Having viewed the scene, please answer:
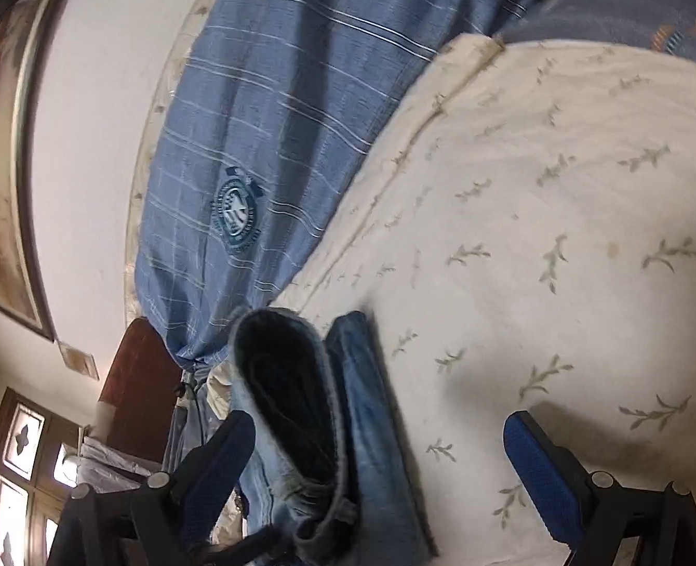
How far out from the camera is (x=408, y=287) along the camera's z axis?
21.7 cm

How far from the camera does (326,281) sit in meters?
0.409

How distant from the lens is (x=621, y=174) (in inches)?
3.74

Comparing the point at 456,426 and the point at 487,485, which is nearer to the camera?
the point at 487,485

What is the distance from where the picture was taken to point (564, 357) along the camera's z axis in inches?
4.02

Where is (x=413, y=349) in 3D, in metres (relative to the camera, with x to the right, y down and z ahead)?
(0.040, 0.041, 0.192)

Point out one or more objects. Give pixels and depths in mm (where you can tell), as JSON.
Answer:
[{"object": "jeans", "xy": [360, 421], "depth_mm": 182}, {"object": "window", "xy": [22, 473]}, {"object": "round emblem", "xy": [237, 210], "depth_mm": 544}]

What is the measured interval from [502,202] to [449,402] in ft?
0.363

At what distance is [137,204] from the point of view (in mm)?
859

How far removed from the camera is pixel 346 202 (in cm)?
43.5

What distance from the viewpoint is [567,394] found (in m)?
0.095

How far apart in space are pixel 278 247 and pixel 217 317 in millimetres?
233

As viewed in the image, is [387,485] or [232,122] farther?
[232,122]

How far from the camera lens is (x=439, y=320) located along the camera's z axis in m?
0.174

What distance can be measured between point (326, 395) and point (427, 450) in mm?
73

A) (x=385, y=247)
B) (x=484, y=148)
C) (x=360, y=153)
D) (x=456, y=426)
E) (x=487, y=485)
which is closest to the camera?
(x=487, y=485)

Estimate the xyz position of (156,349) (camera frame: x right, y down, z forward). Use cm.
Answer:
(-77.5, 24.2, 109.3)

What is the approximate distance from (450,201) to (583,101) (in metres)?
0.110
